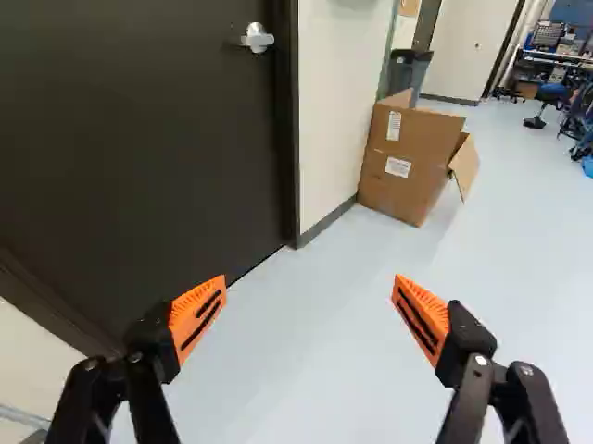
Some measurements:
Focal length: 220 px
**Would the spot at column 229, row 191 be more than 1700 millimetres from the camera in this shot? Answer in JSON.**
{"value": false}

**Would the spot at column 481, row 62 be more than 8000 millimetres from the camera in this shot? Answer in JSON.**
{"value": false}

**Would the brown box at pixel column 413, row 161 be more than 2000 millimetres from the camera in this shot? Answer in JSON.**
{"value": false}

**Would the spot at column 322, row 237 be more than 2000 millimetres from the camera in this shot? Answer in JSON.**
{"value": false}

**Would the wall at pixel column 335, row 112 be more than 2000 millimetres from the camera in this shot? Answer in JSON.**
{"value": false}

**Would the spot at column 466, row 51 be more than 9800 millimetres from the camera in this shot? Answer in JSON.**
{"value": false}

